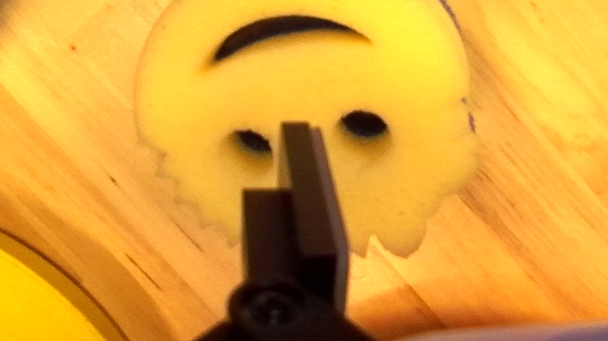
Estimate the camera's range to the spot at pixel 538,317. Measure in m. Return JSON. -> {"value_m": 0.080}
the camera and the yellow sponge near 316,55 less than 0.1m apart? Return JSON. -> {"value": false}
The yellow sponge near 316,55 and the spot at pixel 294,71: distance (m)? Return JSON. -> {"value_m": 0.008}
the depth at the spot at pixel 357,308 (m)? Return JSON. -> {"value_m": 0.309}
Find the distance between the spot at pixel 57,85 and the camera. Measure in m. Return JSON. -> {"value_m": 0.290}
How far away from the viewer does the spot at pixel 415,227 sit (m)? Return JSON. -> {"value_m": 0.243}
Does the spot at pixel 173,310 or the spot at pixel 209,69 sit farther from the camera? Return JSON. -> {"value": "spot at pixel 173,310"}
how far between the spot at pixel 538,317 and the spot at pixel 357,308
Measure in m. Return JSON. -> {"value_m": 0.232}
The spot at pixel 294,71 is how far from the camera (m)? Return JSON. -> {"value_m": 0.221}
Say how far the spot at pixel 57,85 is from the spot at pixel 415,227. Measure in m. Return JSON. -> {"value_m": 0.141}
